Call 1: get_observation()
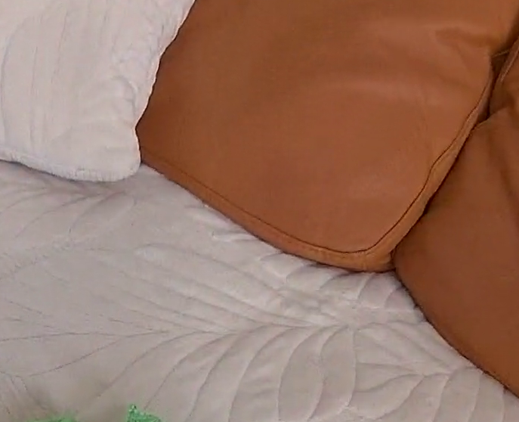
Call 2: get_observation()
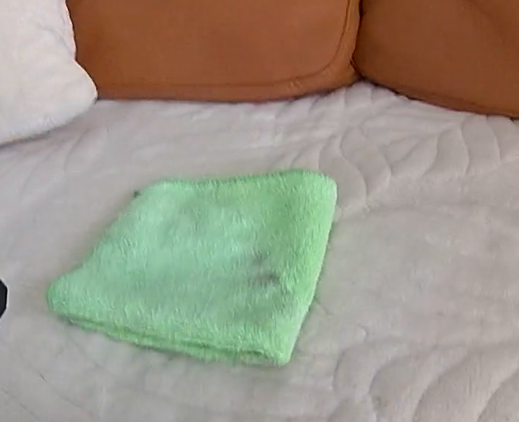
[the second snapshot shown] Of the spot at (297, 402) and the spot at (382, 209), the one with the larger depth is the spot at (382, 209).
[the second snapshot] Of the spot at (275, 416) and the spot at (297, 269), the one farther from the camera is the spot at (297, 269).
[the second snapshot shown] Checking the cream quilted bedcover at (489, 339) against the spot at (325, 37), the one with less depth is the cream quilted bedcover at (489, 339).
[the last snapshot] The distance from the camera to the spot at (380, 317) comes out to 26 cm.
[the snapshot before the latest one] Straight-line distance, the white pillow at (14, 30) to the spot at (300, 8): 27 cm.
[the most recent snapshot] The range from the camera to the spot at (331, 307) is 27 cm.
